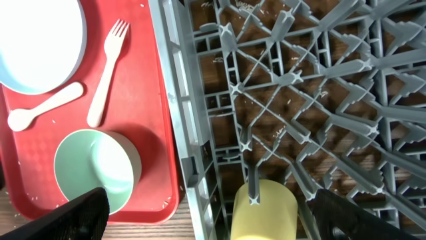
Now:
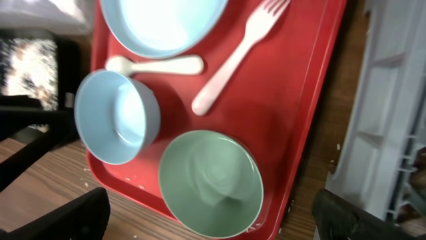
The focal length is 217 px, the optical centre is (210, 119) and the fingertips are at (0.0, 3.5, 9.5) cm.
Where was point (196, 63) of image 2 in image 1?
[78, 88]
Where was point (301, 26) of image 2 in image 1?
[142, 38]
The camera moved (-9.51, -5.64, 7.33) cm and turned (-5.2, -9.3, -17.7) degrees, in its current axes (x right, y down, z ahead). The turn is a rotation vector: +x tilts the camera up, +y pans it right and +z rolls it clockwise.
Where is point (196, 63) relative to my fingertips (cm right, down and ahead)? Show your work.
Match in image 1: (78, 88)
Lens distortion: small
Corrected for the turn = (78, 88) rotated by (5.2, 9.3, 17.7) degrees = (137, 39)
Shift in x = 137 - 196 = -59 px
Pixels from centre = 137 - 210 = -73 px
Depth = (focal length * move right - pixels from centre * move ahead) / shift = (217 * (-9.51) - (-73) * 7.33) / (-59) = (-2063.67 - (-535.09)) / (-59) = -1528.58 / (-59) = 25.9 cm
Right of the camera = (x - centre x) * depth / focal length = (196 - 210) * 25.9 / 217 = -1.7 cm
Down from the camera = (y - centre y) * depth / focal length = (63 - 119) * 25.9 / 217 = -6.7 cm
From the fingertips = (right, down, depth) - fingertips = (-1.7, -6.7, 25.9) - (0.0, 3.5, 9.5) = (-1.7, -10.2, 16.4) cm
Would closing now pinch that exact spot? no
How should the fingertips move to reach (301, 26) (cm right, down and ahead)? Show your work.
Match in image 1: (142, 38)
Lens distortion: small
Corrected for the turn = (142, 38) rotated by (5.2, 9.3, 17.7) degrees = (207, 6)
Shift in x = 207 - 301 = -94 px
Pixels from centre = 207 - 210 = -3 px
Depth = (focal length * move right - pixels from centre * move ahead) / shift = (217 * (-9.51) - (-3) * 7.33) / (-94) = (-2063.67 - (-21.99)) / (-94) = -2041.68 / (-94) = 21.7 cm
Right of the camera = (x - centre x) * depth / focal length = (301 - 210) * 21.7 / 217 = 9.1 cm
Down from the camera = (y - centre y) * depth / focal length = (26 - 119) * 21.7 / 217 = -9.3 cm
From the fingertips = (right, down, depth) - fingertips = (9.1, -9.3, 21.7) - (0.0, 3.5, 9.5) = (9.1, -12.8, 12.2) cm
Would closing now pinch that exact spot? no
